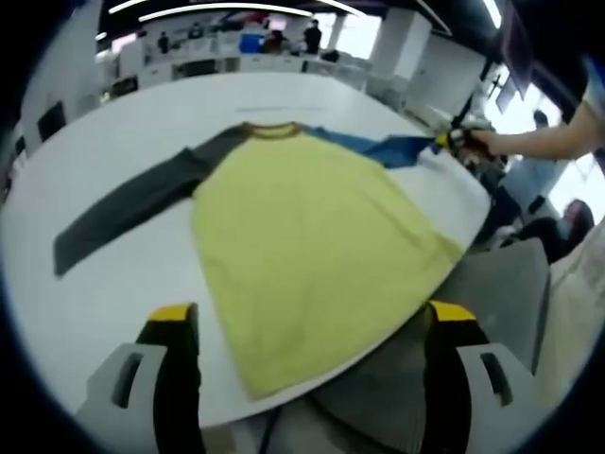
**Give me the depth of the spot at <312, 173>.**
about 13.0 inches

**Estimate depth: the spot at <235, 299>.**
about 7.1 inches

**closer to camera: the spot at <242, 331> or the spot at <319, 241>?**
the spot at <242, 331>

**Farther one, the spot at <168, 83> or the spot at <451, 188>?**
the spot at <168, 83>

**the depth at the spot at <336, 262>?**
about 9.2 inches

**Now find how far the spot at <235, 299> is from the spot at <451, 188>.**
about 21.9 inches

